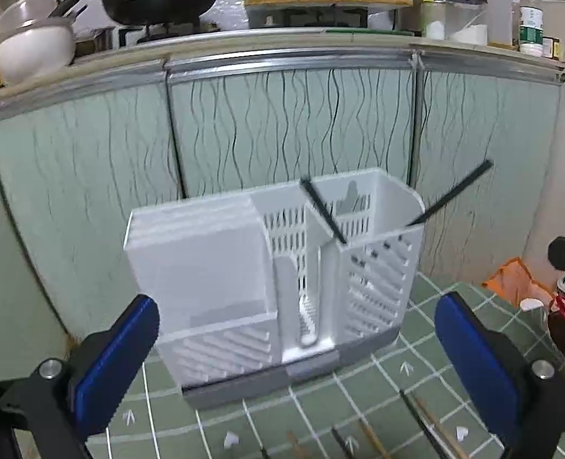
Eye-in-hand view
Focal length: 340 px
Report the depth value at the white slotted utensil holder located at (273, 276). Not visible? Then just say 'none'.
0.249 m
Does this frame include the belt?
no
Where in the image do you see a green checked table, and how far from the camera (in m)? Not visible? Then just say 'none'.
(350, 401), 0.297 m
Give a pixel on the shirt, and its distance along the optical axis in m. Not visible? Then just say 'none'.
none
